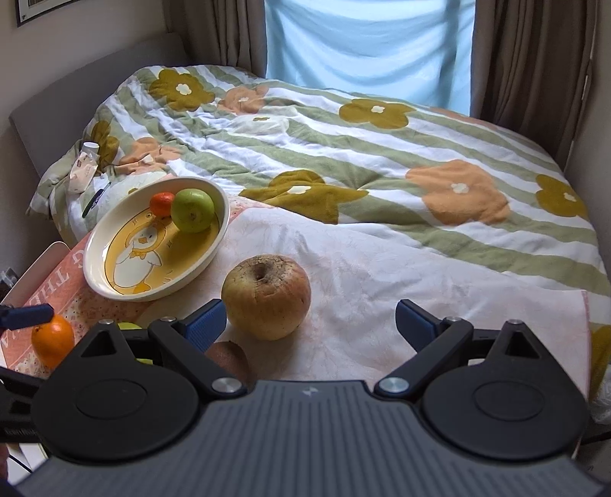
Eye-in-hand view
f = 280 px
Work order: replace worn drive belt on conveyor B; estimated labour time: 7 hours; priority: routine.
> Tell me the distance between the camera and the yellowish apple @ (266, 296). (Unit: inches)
Approx. 8.1in.
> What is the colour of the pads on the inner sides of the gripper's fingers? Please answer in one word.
Blue
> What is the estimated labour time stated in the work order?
7 hours
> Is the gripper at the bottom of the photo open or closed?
It is open
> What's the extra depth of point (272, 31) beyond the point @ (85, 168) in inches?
Approx. 21.3in.
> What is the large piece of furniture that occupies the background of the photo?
A bed
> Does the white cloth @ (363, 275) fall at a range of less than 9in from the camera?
No.
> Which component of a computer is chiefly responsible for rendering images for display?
The graphics processing unit
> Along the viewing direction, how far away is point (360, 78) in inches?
Approx. 53.0in.
